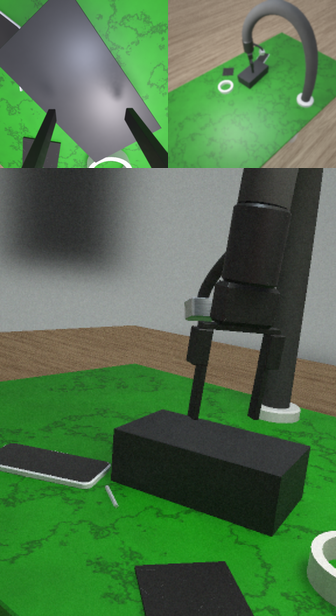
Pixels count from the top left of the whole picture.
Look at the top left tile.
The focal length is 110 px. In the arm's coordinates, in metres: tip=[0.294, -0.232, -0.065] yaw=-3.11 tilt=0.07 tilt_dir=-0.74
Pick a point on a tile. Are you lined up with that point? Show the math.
Tile: pixel (50, 154)
Spot straight below the gripper: (89, 102)
Gap right in the image ≈ -0.081 m
Gap up in the image ≈ -0.162 m
Image right, in the arm's axes = (cos(yaw), sin(yaw)) = (cos(-3.11), sin(-3.11)) = (-1.000, -0.032)
Image up, in the arm's axes = (-sin(yaw), cos(yaw)) = (0.032, -1.000)
Move = gap right * image right + gap up * image up = -0.081 * (-1.000, -0.032) + (-0.162) * (0.032, -1.000) = (0.076, 0.165) m
Goal = tip + move = (0.294, -0.232) + (0.076, 0.165) = (0.370, -0.067) m
Distance to move = sqrt(0.076^2 + 0.165^2) = 0.182 m
Lined up (within 0.02 m)? 0.182 >= 0.02, so no
